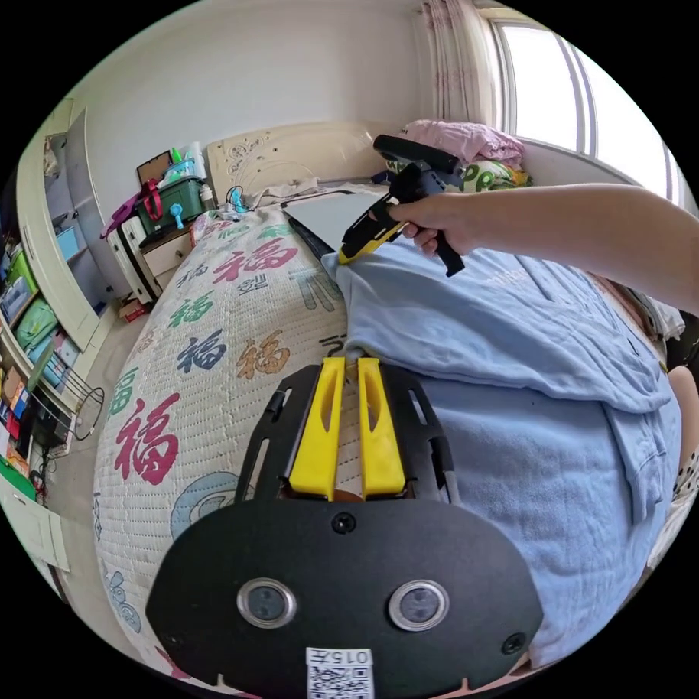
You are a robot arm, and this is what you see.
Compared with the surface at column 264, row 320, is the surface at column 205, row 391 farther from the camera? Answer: no
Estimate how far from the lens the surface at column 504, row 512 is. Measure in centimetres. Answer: ~12.7 cm
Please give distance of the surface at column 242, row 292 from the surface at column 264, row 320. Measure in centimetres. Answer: ~14.4 cm
